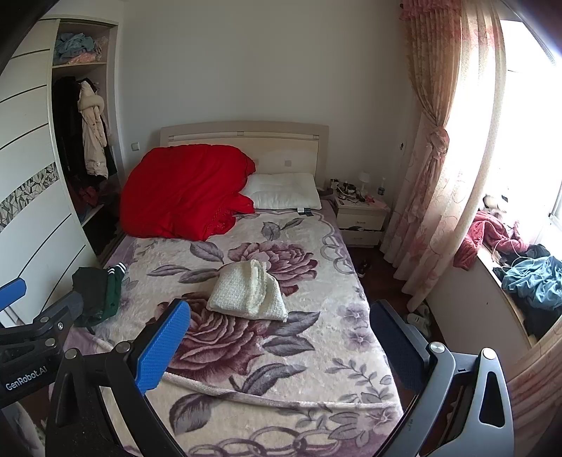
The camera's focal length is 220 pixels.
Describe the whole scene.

This is a bedroom with a bed covered in a floral-patterned spread, with a red bundle and a white pillow near the headboard. A white wardrobe with an open section of clothes stands on the left, and a bedside cabinet is beside the bed. On the right, pink and cream curtains hang by a bright window, with clothes piled on the sill.

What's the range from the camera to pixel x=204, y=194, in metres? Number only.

1.44

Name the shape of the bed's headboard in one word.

Rectangular

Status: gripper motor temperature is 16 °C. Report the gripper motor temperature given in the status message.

The gripper motor temperature is 16 °C.

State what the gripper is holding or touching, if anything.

The gripper isn't holding anything.

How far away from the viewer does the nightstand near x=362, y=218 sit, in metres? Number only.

1.83

